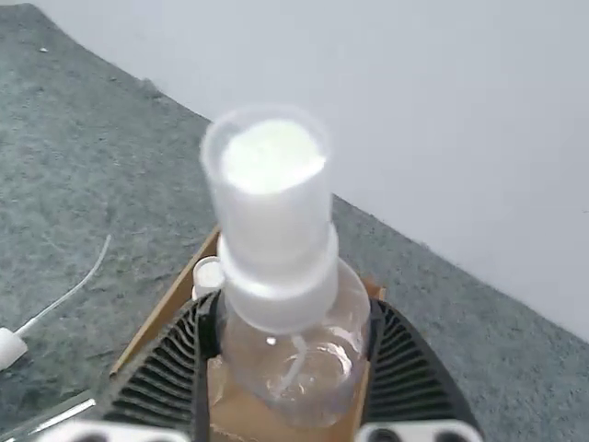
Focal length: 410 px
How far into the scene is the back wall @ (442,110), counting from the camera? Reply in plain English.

In camera coordinates, the back wall @ (442,110) has a depth of 15.5 in.

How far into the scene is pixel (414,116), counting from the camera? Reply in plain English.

In camera coordinates, pixel (414,116) has a depth of 16.1 in.

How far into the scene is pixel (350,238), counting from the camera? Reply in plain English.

In camera coordinates, pixel (350,238) has a depth of 18.2 in.

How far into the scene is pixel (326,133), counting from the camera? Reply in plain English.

In camera coordinates, pixel (326,133) has a depth of 18.4 in.

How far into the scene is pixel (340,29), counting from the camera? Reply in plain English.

In camera coordinates, pixel (340,29) has a depth of 15.7 in.

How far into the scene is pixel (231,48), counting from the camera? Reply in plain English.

In camera coordinates, pixel (231,48) has a depth of 18.4 in.

